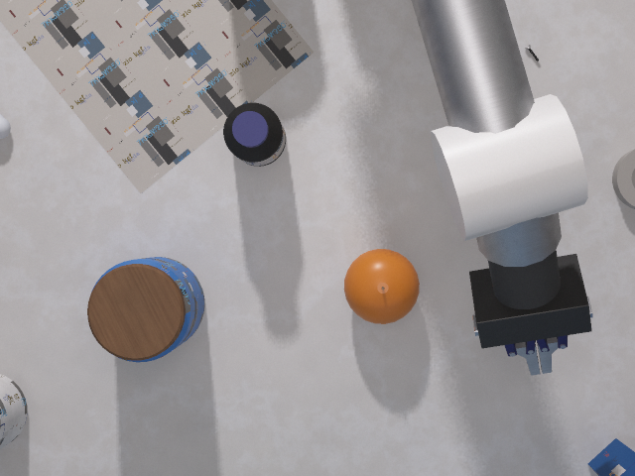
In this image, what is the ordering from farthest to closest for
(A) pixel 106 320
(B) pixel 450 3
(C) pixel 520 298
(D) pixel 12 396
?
1. (D) pixel 12 396
2. (A) pixel 106 320
3. (C) pixel 520 298
4. (B) pixel 450 3

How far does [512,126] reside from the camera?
0.788 metres

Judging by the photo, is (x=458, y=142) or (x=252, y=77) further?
(x=252, y=77)

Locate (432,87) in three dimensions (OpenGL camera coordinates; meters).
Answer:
(0.107, 0.140, -1.068)

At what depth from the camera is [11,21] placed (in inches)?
42.34

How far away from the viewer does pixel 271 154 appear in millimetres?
998

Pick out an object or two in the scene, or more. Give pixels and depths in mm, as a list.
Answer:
- jar (145, 307): 946 mm
- bottle (254, 134): 966 mm

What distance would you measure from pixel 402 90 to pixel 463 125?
277 mm

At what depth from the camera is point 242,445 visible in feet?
3.520

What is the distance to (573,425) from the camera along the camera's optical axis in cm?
106.7

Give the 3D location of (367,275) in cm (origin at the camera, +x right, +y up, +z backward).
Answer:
(4.4, -3.3, -101.0)

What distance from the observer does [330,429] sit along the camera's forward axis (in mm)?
1071

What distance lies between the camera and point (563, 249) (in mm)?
1066

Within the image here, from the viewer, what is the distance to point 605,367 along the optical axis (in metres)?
1.066

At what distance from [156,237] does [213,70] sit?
0.165 m

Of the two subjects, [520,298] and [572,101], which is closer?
[520,298]

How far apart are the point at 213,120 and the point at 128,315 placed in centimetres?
22.3

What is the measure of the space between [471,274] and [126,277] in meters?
0.284
